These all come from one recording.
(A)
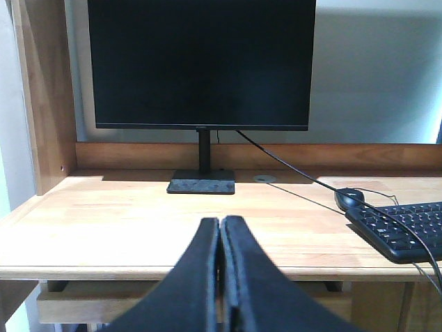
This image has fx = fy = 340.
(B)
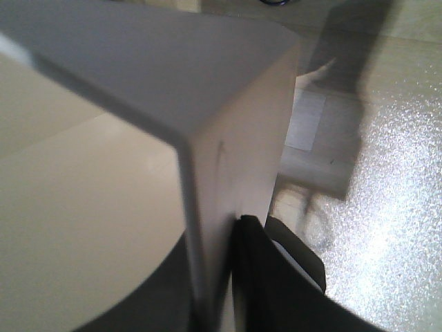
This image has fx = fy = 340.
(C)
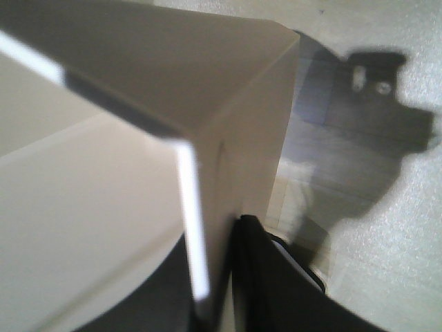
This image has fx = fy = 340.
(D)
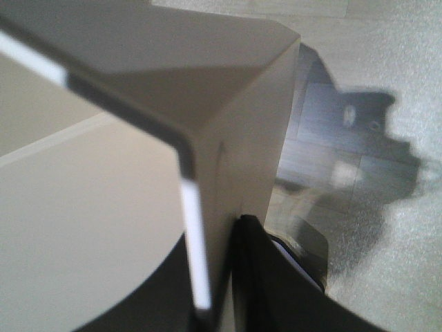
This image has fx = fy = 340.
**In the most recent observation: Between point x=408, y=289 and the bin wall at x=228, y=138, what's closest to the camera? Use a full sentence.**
Out of point x=408, y=289 and the bin wall at x=228, y=138, closest to the camera is the bin wall at x=228, y=138.

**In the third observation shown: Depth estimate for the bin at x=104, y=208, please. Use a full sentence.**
From the lens, the bin at x=104, y=208 is about 32.2cm away.

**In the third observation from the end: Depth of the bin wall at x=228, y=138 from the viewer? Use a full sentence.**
The bin wall at x=228, y=138 appears at a camera distance of 8.5cm.

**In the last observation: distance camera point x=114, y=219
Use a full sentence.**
The depth at point x=114, y=219 is 29.5cm.

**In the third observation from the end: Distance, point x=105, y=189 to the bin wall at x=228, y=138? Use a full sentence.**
Point x=105, y=189 and the bin wall at x=228, y=138 are 28.8cm apart.

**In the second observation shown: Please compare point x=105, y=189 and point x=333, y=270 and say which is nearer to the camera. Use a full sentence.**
Of point x=105, y=189 and point x=333, y=270, the lower depth value goes to point x=105, y=189.

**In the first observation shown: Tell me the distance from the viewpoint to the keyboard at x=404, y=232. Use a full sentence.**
Measured from the camera, the keyboard at x=404, y=232 is 61.8cm away.

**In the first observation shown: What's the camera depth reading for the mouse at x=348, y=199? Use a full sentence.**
The z-distance from the camera to the mouse at x=348, y=199 is 76.9cm.

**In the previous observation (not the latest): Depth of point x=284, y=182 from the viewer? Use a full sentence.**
The camera sees point x=284, y=182 at a depth of 77.1cm.

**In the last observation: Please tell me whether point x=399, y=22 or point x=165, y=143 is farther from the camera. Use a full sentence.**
Between point x=399, y=22 and point x=165, y=143, the object deeper in the scene is point x=399, y=22.

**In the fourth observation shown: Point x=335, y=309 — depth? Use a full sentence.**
Point x=335, y=309 has a depth from the camera of 7.5cm.

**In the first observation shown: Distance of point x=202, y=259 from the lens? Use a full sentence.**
Point x=202, y=259 has a depth from the camera of 9.1cm.

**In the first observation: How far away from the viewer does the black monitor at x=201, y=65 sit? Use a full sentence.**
The black monitor at x=201, y=65 is at a depth of 83.6cm.

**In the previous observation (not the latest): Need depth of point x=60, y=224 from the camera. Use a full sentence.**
The distance from the camera to point x=60, y=224 comes out to 29.2cm.

